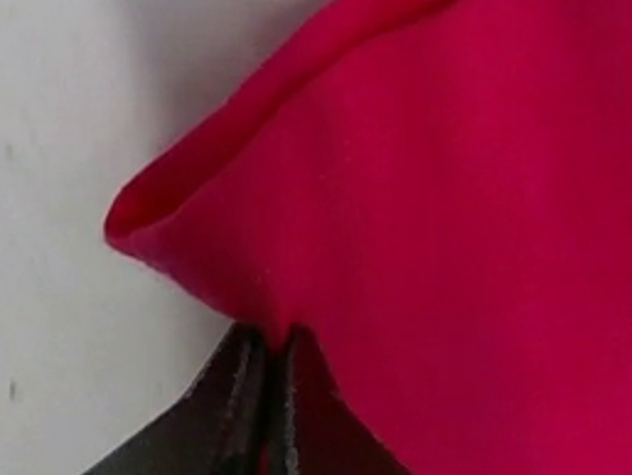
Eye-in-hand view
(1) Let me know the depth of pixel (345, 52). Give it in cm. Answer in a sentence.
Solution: In this image, the depth of pixel (345, 52) is roughly 14.6 cm.
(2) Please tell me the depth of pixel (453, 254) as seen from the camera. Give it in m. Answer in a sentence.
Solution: Pixel (453, 254) sits 0.166 m from the camera.
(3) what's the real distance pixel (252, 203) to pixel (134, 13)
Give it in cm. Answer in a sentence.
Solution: The distance of pixel (252, 203) from pixel (134, 13) is about 3.5 cm.
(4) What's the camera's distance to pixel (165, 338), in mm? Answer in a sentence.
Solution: From the lens, pixel (165, 338) is about 172 mm away.
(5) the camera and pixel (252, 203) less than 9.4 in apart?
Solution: Yes.
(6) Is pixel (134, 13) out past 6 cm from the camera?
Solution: Yes.
